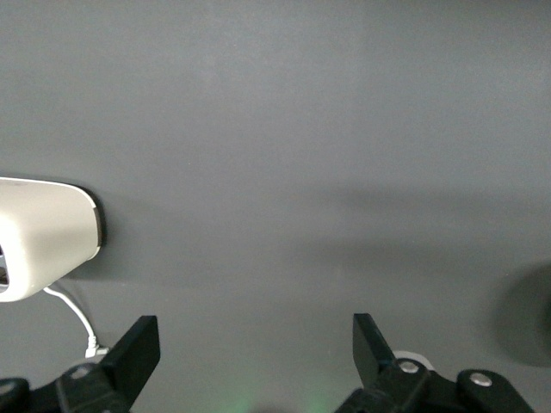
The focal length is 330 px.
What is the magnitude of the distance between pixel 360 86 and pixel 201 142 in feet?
0.809

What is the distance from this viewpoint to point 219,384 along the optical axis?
2.102 feet

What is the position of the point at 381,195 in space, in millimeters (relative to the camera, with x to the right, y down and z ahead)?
(157, -22, 504)

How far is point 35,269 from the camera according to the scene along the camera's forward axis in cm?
42.8

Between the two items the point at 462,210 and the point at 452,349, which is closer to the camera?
the point at 462,210

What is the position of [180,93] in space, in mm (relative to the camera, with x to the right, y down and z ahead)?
(-144, -173, 491)

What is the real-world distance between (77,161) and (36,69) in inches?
5.71

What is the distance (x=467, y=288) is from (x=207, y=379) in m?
0.494

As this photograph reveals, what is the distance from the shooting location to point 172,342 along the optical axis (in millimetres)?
624

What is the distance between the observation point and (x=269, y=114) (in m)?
0.487

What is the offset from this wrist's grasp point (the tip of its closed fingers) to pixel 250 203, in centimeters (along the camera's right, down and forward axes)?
(-3.3, -7.3, 36.5)

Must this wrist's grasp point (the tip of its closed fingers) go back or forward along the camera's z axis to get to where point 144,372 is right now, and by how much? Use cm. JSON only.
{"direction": "back", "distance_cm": 2.9}

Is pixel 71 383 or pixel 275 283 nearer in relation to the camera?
pixel 71 383

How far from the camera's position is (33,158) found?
545 millimetres

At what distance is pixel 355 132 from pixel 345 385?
1.491 feet

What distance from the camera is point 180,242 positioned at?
56.1cm

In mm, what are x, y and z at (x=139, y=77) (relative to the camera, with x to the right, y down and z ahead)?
(-206, -197, 490)

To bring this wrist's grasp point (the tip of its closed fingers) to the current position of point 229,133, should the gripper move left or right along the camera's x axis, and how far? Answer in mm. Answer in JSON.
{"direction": "left", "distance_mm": 63}

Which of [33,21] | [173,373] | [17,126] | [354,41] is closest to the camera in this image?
[354,41]

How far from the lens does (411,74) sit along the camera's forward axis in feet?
1.484

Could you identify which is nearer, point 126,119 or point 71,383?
point 71,383

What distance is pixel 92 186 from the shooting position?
0.547 metres

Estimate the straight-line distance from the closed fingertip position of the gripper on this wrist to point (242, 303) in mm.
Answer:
434

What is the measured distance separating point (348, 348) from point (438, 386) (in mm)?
525

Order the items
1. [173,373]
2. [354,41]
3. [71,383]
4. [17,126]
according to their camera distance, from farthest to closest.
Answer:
[173,373] > [17,126] > [354,41] > [71,383]

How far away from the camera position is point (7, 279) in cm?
44.7

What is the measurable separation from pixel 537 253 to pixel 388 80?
0.349m
